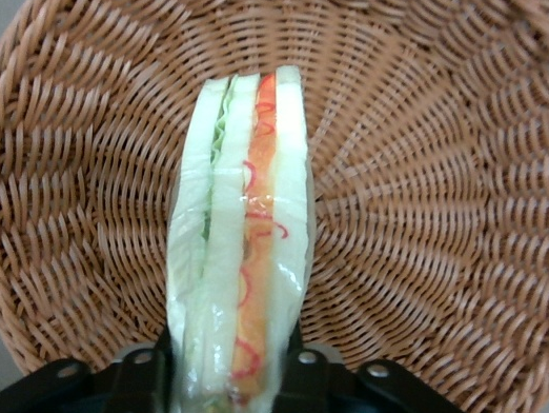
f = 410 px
Camera-to-sandwich range? 14.2 centimeters.
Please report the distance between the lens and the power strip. I can't see the power strip here.
